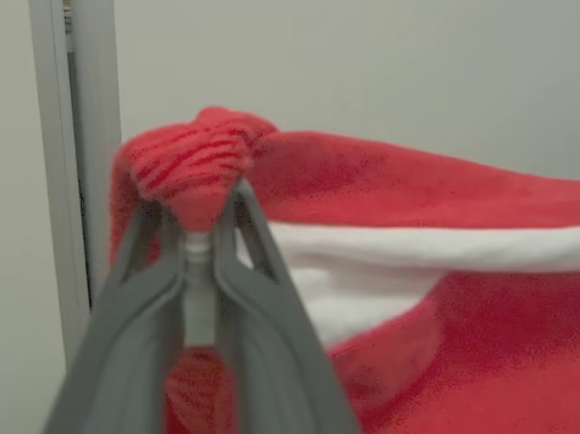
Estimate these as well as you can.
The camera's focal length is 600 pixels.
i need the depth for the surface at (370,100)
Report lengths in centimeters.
72.1cm.
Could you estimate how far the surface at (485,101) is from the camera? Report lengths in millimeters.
855mm.
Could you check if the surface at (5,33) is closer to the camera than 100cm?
Yes.
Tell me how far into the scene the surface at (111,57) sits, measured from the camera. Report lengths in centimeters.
50.8cm.
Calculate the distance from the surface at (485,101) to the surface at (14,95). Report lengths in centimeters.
63.8cm.
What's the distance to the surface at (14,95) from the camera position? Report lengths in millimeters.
459mm.
